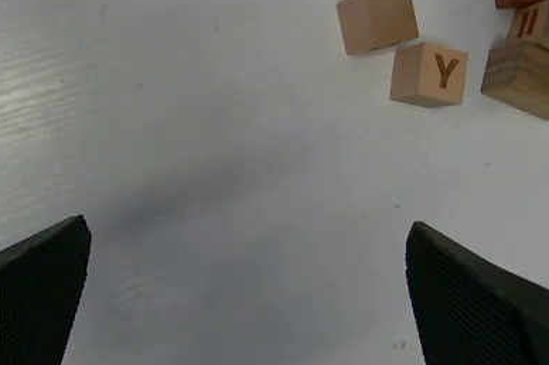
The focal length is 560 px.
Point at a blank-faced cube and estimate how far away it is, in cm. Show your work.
Position in the image: (378, 14)
Edges: (342, 26), (413, 10)
Apparent span = sqrt((413 - 342)^2 + (26 - 10)^2) = 73 px
True span ≈ 3.9 cm
Depth = focal length * true span / apparent span = 560 * 3.9 / 73 = 29.9 cm
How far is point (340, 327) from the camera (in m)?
0.317
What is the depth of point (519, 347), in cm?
8.2
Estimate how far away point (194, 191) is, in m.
0.287
